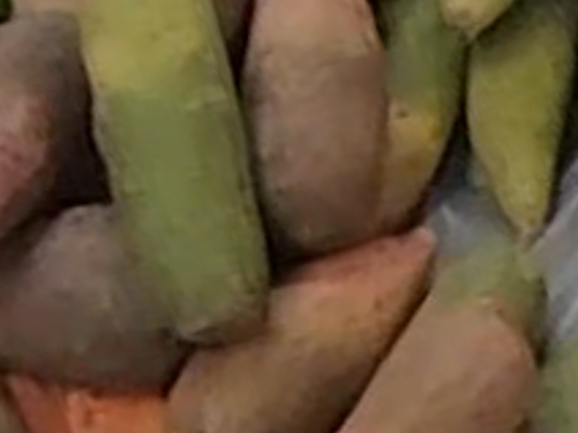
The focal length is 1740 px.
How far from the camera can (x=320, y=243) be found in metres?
0.79

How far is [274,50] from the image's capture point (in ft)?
2.66

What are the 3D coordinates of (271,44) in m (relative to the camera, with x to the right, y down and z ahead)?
(-0.008, -0.080, 0.813)

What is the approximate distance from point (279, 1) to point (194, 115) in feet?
0.34

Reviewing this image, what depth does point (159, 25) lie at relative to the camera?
0.76 m

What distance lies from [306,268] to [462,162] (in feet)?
0.39

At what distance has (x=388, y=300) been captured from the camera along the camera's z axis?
0.78 m

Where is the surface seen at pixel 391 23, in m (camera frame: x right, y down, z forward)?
(0.051, -0.097, 0.876)

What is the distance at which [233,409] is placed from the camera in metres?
0.73

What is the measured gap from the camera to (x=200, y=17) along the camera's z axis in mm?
778

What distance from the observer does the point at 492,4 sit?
839 mm

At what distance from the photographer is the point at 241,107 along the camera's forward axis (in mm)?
780

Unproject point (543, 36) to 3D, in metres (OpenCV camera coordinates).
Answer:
(0.125, -0.089, 0.852)

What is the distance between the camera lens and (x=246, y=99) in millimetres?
801
